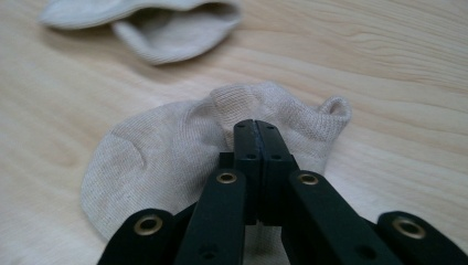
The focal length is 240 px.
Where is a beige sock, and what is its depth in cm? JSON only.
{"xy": [155, 160], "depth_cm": 9.4}
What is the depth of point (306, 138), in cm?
9.7
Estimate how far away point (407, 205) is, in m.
0.11
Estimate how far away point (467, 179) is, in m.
0.12
